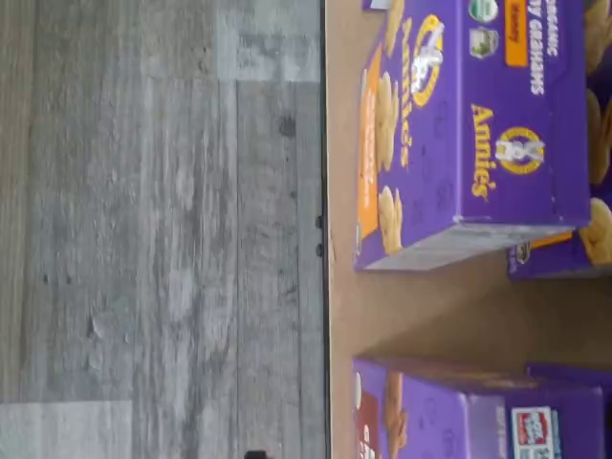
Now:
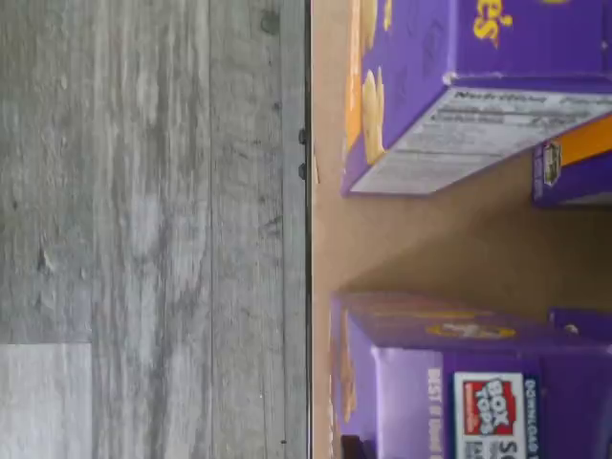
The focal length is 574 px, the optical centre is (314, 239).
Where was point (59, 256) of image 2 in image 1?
[106, 324]
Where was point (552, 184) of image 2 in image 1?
[523, 262]
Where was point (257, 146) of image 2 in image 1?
[277, 228]
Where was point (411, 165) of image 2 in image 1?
[419, 256]
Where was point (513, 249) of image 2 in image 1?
[494, 315]
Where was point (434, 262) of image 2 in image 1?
[430, 326]
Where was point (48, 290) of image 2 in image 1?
[95, 353]
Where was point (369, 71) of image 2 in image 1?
[386, 187]
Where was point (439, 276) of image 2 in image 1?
[434, 338]
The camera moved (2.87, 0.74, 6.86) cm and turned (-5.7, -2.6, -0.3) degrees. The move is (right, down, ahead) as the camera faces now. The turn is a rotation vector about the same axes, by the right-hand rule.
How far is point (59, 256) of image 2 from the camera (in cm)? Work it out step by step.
In image 1: (106, 324)
Lens distortion: small
Corrected for the turn = (106, 324) rotated by (5.7, 2.6, 0.3) degrees = (137, 264)
Disparity in x = 137 - 59 = 78 px
Pixels from centre = 137 - 314 = -177 px
Depth = (focal length * move right - pixels from centre * move ahead) / disparity = (574 * 2.87 - (-177) * 6.86) / 78 = (1647.38 - (-1214.22)) / 78 = 2861.6 / 78 = 36.7 cm
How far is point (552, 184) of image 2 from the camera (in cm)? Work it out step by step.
In image 1: (523, 262)
Lens distortion: small
Corrected for the turn = (523, 262) rotated by (5.7, 2.6, 0.3) degrees = (553, 206)
Disparity in y = 206 - 184 = 22 px
Pixels from centre = 206 - 239 = -33 px
Depth = (focal length * move down - pixels from centre * move ahead) / disparity = (574 * 0.74 - (-33) * 6.86) / 22 = (424.76 - (-226.38)) / 22 = 651.14 / 22 = 29.6 cm
